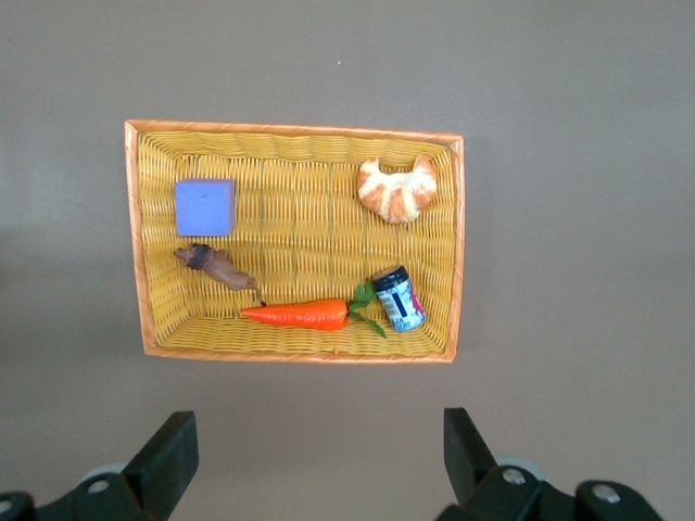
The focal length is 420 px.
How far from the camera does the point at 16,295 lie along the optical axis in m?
0.565

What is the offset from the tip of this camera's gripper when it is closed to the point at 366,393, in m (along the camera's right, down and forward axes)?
(0.035, 0.129, 0.440)

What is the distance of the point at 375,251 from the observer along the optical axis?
57.3 cm

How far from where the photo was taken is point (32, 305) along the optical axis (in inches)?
22.35

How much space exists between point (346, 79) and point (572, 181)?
13.21 inches

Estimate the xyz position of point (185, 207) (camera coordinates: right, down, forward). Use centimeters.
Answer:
(-19.2, -6.4, 48.9)

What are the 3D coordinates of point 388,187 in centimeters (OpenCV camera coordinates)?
(4.7, -9.2, 51.8)

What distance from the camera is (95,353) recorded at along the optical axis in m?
0.580

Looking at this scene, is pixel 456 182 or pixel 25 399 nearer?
pixel 456 182

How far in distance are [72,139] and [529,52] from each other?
1.990ft

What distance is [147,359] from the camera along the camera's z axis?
23.01 inches

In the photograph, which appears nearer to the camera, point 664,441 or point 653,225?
point 653,225

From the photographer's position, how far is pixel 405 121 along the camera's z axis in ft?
1.814

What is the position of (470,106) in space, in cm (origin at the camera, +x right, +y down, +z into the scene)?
(16.0, -20.6, 55.3)

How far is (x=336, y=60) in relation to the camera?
0.538 metres

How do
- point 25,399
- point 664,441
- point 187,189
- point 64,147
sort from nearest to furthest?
point 187,189 < point 64,147 < point 25,399 < point 664,441

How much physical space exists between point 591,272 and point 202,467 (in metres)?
0.626

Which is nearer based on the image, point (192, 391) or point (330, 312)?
point (330, 312)

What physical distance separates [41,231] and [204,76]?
0.984ft

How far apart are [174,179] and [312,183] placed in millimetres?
176

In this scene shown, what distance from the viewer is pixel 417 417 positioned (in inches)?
24.11

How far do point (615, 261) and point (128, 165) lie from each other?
647 mm

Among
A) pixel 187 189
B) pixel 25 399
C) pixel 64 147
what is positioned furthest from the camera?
pixel 25 399

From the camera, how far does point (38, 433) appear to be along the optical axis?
0.592 m

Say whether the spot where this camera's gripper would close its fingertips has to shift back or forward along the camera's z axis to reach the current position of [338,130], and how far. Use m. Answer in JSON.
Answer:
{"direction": "forward", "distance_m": 0.318}

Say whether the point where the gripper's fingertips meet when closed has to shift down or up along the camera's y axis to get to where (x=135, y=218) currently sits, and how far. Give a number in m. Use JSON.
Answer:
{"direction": "up", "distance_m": 0.110}

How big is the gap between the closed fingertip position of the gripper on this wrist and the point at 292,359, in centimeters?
37.1
